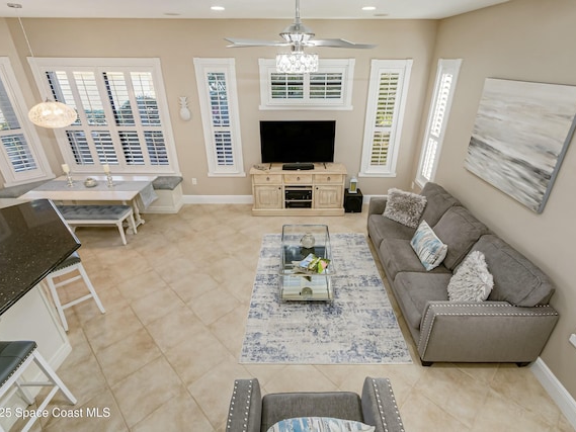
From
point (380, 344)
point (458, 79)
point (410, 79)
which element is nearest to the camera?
point (380, 344)

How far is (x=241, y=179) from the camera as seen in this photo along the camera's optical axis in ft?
17.9

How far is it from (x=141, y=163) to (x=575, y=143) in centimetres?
566

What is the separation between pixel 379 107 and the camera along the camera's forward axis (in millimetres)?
4839

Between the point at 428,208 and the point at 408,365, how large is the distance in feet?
6.55

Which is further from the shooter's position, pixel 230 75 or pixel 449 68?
pixel 230 75

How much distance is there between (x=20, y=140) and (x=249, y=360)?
5.06 metres

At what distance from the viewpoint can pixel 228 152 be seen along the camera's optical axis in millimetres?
5241

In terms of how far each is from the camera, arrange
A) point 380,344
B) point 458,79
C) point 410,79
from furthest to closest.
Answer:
1. point 410,79
2. point 458,79
3. point 380,344

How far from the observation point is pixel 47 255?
84.9 inches

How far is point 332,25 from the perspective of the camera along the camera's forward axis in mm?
4335

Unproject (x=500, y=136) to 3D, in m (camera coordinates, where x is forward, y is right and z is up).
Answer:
(2.93, 2.12, 0.79)

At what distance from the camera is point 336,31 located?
4360mm

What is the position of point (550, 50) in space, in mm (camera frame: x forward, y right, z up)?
(2405, 2156, 1363)

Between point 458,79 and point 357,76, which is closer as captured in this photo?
point 458,79

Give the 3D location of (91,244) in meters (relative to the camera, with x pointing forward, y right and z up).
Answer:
(4.51, -2.85, -0.41)

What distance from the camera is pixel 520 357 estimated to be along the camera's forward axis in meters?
2.45

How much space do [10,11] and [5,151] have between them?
199cm

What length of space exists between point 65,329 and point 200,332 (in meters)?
1.32

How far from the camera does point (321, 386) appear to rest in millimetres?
2462

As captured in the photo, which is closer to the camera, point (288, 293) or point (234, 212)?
point (288, 293)

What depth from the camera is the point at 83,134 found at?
203 inches

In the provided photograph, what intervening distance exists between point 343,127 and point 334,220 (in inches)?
60.6
